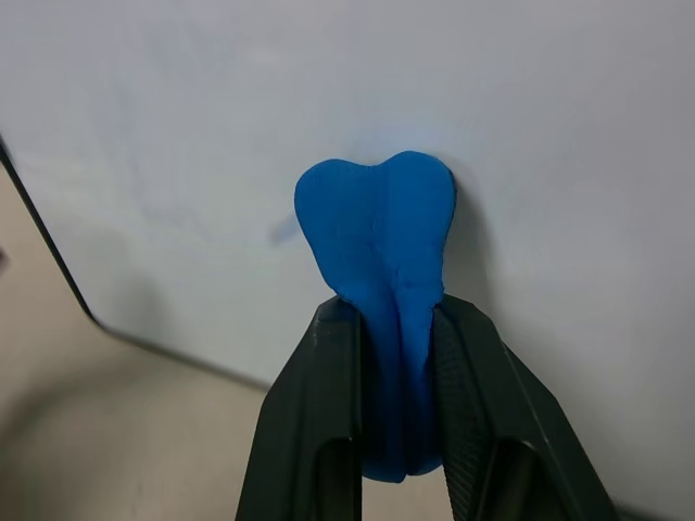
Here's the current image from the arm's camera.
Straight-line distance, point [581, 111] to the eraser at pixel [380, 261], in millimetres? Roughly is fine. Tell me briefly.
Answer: Between point [581, 111] and the eraser at pixel [380, 261], the distance is 48 millimetres.
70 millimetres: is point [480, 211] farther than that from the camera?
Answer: Yes.
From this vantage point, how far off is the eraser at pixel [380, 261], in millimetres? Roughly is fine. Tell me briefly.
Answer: The camera sees the eraser at pixel [380, 261] at a depth of 89 millimetres.
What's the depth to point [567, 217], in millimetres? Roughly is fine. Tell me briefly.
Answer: From the lens, point [567, 217] is about 93 millimetres away.
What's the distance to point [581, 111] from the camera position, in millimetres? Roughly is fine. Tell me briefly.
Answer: Point [581, 111] is at a depth of 80 millimetres.
